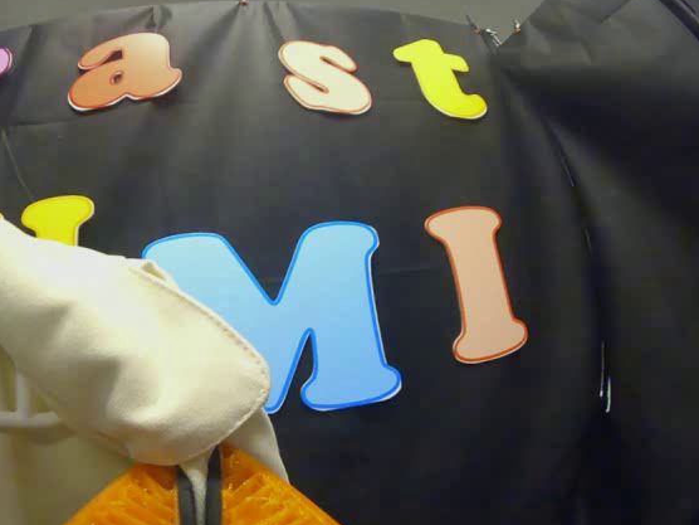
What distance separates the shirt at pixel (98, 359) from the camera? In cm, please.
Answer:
approx. 10.0 centimetres
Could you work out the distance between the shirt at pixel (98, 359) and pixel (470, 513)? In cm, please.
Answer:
approx. 72.9 centimetres
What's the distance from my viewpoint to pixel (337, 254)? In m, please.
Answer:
approx. 0.597 metres
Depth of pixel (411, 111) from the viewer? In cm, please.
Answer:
approx. 76.5 centimetres
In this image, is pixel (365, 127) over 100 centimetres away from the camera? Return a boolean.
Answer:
false
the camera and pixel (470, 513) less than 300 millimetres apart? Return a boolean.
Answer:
false
